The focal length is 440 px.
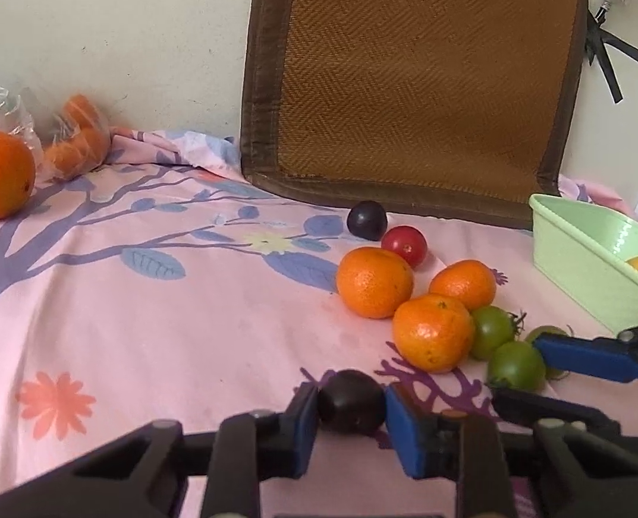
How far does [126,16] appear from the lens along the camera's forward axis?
34.1cm

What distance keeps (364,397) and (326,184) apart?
0.272 metres

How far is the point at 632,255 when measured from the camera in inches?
14.64

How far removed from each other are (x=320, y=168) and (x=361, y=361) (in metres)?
0.273

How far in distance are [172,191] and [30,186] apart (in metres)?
0.116

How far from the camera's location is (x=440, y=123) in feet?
1.466

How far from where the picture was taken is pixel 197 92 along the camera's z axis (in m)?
0.400

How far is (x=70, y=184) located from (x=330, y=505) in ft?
1.011

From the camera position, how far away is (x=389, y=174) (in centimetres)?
45.2

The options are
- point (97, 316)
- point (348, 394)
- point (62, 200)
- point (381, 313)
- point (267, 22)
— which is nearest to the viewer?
point (348, 394)

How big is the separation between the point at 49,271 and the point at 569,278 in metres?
0.347

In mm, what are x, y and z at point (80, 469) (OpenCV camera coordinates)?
(-49, 40, 72)

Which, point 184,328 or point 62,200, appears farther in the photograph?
point 62,200

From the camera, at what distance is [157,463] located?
0.250ft

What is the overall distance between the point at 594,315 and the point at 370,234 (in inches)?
7.02

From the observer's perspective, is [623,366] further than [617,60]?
No

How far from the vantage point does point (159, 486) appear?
72 millimetres

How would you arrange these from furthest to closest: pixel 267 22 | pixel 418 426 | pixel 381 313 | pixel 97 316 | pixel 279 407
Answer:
pixel 267 22, pixel 381 313, pixel 97 316, pixel 279 407, pixel 418 426

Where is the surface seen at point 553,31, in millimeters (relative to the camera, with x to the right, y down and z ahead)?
(258, -267, 405)

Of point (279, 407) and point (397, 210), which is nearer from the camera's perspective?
point (279, 407)

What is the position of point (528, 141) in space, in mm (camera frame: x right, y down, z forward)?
(246, -144, 473)

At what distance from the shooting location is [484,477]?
0.227 feet

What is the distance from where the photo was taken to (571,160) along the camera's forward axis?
53.0 cm
